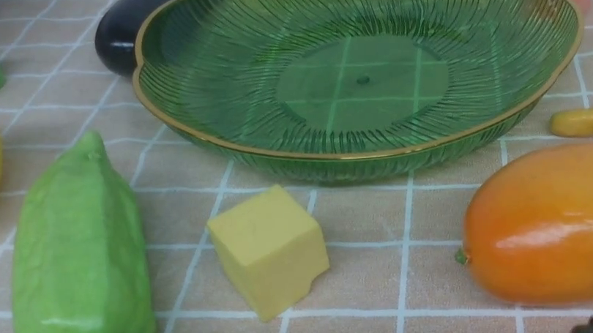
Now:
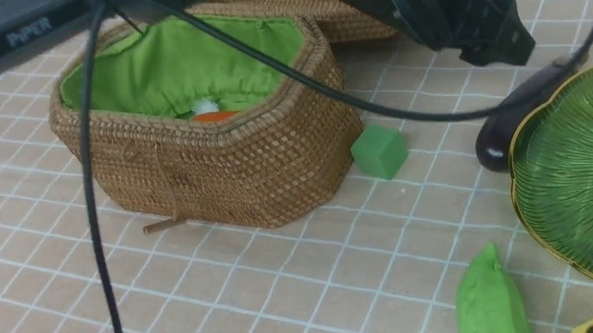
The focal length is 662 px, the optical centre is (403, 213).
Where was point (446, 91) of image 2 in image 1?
[77, 15]
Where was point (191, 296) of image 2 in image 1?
out of view
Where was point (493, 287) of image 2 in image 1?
[80, 178]
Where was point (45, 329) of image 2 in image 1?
out of view
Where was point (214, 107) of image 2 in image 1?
out of view
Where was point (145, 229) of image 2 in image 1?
out of view
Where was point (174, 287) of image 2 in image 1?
out of view
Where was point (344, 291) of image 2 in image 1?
out of view
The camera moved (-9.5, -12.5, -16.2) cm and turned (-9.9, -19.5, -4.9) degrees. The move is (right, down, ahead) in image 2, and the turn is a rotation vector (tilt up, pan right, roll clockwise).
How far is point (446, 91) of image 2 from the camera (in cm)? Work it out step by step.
In image 1: (77, 15)
Lens distortion: small
Without the rotation = (77, 15) rotated by (9.9, 19.5, 4.9) degrees = (334, -109)
Parallax in y = -109 - 91 = -200 px
Pixels from centre = -109 - 213 = -322 px
Depth = (focal length * move down - pixels from centre * move ahead) / parallax = (662 * (-12.5) - (-322) * (-16.2)) / (-200) = (-8275 - 5216.4) / (-200) = -13491.4 / (-200) = 67.5 cm
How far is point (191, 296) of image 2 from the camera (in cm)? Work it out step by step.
In image 1: out of view, so can't triangulate
Depth: about 59.3 cm
